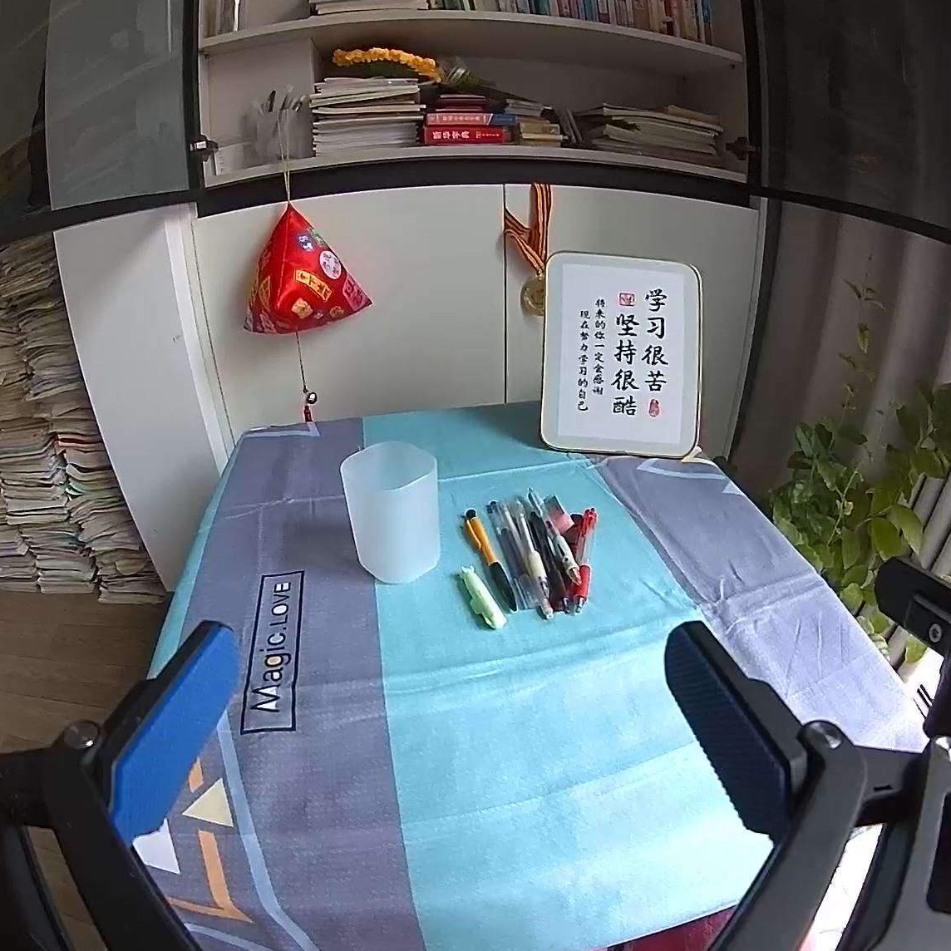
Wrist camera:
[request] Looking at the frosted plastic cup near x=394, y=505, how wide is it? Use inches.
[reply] 2.7 in
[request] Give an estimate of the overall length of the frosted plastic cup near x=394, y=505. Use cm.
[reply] 11.7 cm
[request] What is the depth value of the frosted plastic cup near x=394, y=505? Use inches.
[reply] 14.8 in
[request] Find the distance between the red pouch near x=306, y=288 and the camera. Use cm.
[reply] 65.1 cm
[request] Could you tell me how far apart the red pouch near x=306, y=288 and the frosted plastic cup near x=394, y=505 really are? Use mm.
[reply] 428 mm
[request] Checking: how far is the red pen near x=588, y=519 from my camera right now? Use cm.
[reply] 46.8 cm
